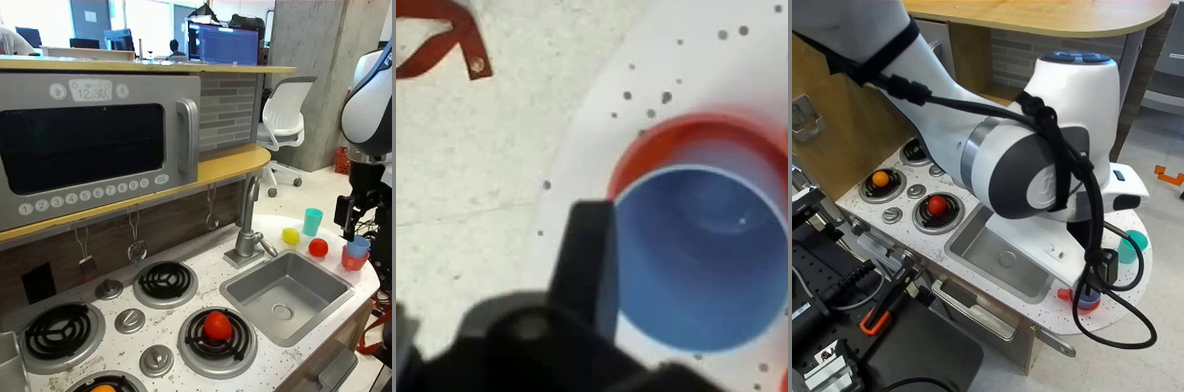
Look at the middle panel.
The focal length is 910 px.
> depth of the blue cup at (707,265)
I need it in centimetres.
Around 23.1 centimetres.
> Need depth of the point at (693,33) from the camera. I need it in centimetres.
The depth is 26.8 centimetres.
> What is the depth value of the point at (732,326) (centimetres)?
Around 21.8 centimetres.
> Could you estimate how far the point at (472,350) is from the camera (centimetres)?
I'd say 11.6 centimetres.
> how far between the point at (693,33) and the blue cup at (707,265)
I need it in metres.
Around 0.075 metres.
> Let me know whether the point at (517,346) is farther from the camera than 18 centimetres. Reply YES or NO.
NO.
